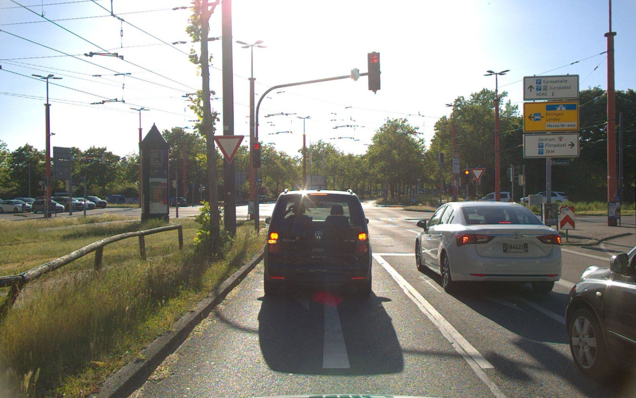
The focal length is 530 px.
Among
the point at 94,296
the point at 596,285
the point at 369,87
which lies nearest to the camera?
the point at 596,285

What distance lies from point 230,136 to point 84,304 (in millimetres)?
9243

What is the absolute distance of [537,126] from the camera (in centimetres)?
2241

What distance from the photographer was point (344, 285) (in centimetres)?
823

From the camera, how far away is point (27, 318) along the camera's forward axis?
15.2 ft

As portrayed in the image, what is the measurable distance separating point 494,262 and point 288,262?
3117 mm

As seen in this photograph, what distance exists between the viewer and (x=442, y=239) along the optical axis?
9.50 meters

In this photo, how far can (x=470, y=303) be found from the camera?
7932 mm

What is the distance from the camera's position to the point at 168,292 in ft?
24.6

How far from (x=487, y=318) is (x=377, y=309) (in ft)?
4.84

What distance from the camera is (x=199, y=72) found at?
12.3 m

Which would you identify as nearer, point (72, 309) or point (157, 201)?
point (72, 309)

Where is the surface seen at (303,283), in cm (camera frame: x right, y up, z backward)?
(-31, -127, -814)

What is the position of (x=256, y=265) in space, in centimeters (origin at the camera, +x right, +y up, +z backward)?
(-147, -145, -1175)

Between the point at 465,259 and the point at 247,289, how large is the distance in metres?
3.59

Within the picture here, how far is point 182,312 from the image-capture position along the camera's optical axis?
20.8 ft

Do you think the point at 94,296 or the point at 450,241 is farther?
the point at 450,241

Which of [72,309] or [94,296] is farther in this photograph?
[94,296]

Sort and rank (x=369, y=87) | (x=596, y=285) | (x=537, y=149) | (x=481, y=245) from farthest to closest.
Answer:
(x=537, y=149), (x=369, y=87), (x=481, y=245), (x=596, y=285)

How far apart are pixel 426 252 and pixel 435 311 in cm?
376

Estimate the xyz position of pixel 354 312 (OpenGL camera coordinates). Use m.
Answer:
(0.43, -1.55, -7.45)

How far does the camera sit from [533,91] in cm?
2240

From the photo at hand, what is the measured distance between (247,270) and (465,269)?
14.1 feet
